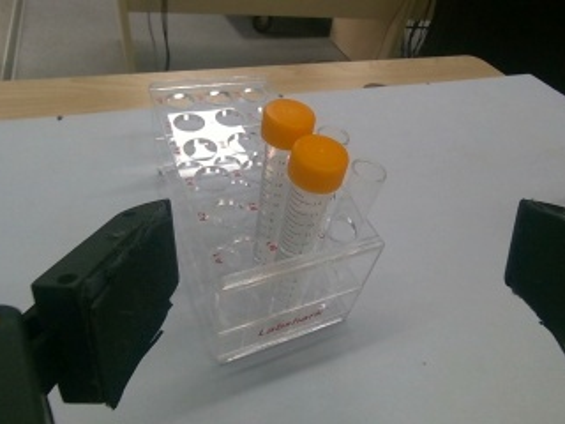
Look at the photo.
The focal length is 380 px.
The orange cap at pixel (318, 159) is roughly 2 cm across.
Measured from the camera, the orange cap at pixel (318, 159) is 13 cm away.
